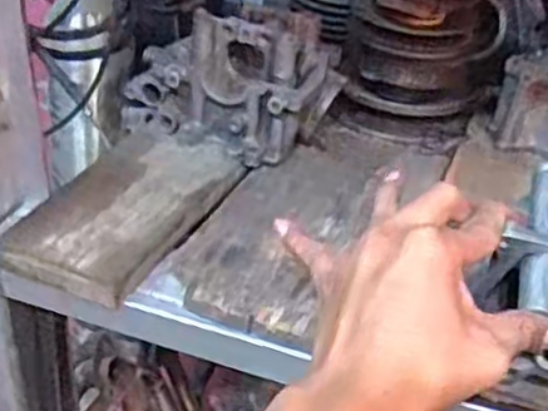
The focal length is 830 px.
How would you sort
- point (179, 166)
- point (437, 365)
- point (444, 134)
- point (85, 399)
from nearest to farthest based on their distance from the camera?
point (437, 365)
point (179, 166)
point (444, 134)
point (85, 399)

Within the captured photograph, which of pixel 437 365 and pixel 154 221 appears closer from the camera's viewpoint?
pixel 437 365

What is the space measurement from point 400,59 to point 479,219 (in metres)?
0.360

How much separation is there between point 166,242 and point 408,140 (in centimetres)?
27.3

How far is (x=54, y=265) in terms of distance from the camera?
0.569 metres

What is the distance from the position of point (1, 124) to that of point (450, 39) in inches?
15.47

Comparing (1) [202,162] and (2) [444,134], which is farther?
(2) [444,134]

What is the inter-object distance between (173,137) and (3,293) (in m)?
0.205

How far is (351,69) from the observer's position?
777 millimetres

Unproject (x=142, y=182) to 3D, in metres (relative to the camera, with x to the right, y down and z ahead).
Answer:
(-0.104, -0.018, 0.662)

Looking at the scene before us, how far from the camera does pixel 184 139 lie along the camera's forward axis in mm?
726

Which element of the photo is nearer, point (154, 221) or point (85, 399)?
point (154, 221)

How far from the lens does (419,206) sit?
1.360 feet

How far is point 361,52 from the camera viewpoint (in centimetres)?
75.1

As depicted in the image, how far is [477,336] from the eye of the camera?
38.2cm

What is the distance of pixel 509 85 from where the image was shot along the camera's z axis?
0.742 metres

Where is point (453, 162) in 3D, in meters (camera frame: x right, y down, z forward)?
(0.157, -0.037, 0.738)

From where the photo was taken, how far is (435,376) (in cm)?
36.4

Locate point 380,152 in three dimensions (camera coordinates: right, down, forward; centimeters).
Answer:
(9.6, -4.7, 75.6)

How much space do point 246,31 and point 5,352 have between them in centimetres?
32.7

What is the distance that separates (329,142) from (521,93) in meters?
0.169

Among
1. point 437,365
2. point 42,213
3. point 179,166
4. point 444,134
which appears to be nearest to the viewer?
point 437,365

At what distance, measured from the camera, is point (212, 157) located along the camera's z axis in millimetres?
707
